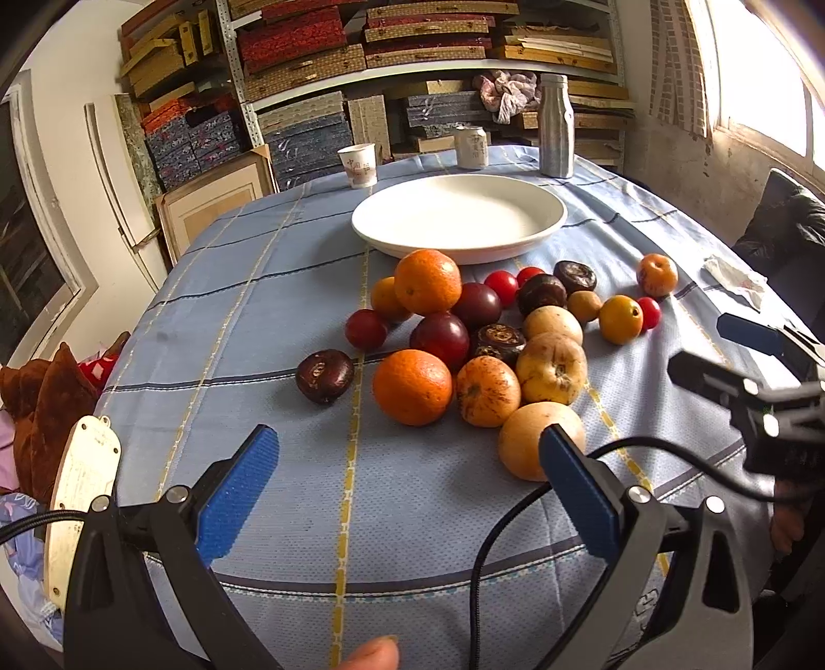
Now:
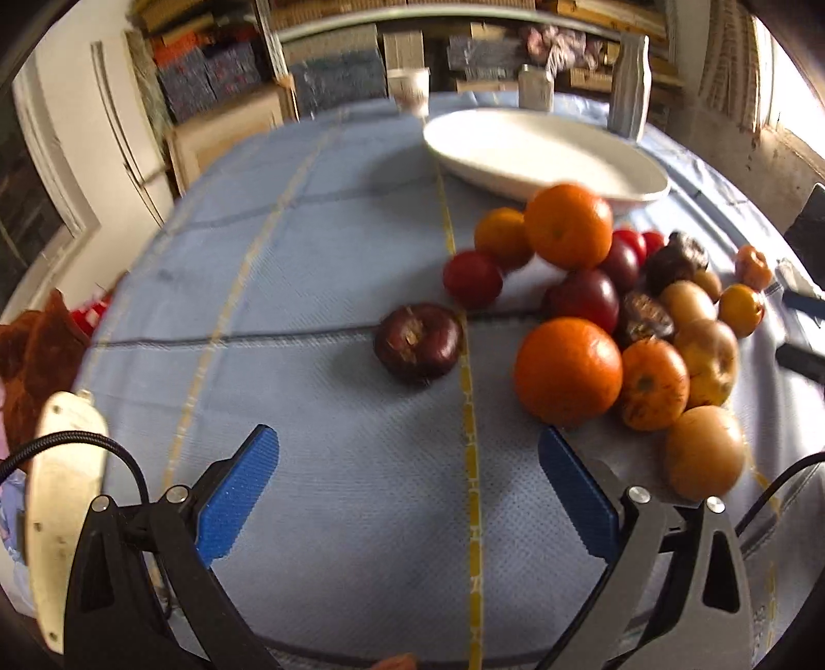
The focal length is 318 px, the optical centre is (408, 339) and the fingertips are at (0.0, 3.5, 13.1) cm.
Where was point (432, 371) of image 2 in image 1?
[328, 394]
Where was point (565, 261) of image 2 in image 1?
[420, 309]
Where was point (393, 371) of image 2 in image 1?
[307, 396]
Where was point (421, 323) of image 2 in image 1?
[323, 363]
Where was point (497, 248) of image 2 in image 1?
[381, 305]
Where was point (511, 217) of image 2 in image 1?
[388, 282]
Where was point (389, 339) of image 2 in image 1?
[302, 374]
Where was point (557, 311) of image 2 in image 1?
[416, 345]
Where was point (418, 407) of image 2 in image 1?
[323, 418]
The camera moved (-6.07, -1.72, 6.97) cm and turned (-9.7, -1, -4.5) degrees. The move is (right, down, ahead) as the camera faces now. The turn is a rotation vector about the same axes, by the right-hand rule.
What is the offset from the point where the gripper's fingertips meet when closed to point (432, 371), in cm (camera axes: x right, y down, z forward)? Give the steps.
Match in image 1: (328, 394)
Lens distortion: small
Corrected for the turn = (328, 394) rotated by (9.7, 1, 4.5) degrees = (333, 333)
Parallax in x = 333 - 432 = -99 px
Pixels from centre = 333 - 408 = -75 px
Depth = (focal length * move right - pixels from centre * move ahead) / parallax = (318 * (-6.07) - (-75) * 6.97) / (-99) = (-1930.26 - (-522.75)) / (-99) = -1407.51 / (-99) = 14.2 cm
Right of the camera = (x - centre x) * depth / focal length = (432 - 408) * 14.2 / 318 = 1.1 cm
Down from the camera = (y - centre y) * depth / focal length = (371 - 339) * 14.2 / 318 = 1.4 cm
Offset = (right, down, depth) - fingertips = (1.1, 1.4, 14.2) - (0.0, 3.5, 13.1) = (1.1, -2.1, 1.1) cm
If I closed now, would that point be between the fingertips? no
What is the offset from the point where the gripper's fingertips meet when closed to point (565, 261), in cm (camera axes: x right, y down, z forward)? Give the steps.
Match in image 1: (420, 309)
Lens distortion: too large to triangulate
Depth: about 13.6 cm
Right of the camera: about 7.6 cm
Down from the camera: about -3.8 cm
Offset = (right, down, depth) - fingertips = (7.6, -3.8, 13.6) - (0.0, 3.5, 13.1) = (7.6, -7.3, 0.5) cm
If I closed now, would that point be between the fingertips? no
